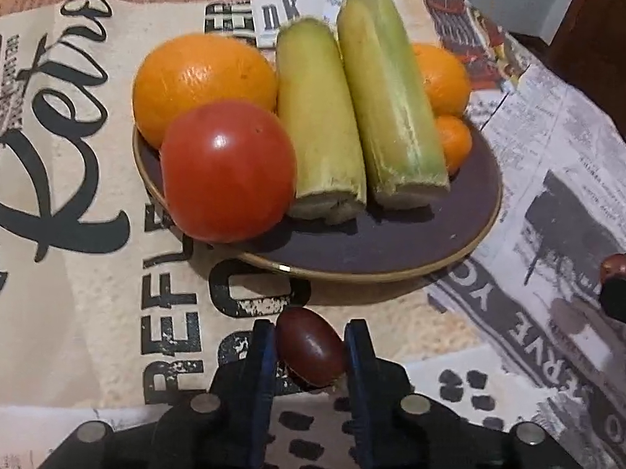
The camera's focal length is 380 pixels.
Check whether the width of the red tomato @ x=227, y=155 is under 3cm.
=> No
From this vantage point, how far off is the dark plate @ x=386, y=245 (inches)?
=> Estimated at 6.2in.
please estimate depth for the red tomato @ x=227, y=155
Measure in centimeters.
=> Roughly 11.0cm from the viewpoint.
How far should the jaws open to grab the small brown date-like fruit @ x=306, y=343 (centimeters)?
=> The small brown date-like fruit @ x=306, y=343: about 2.1cm.
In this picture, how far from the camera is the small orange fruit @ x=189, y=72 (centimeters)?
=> Maybe 13.7cm.
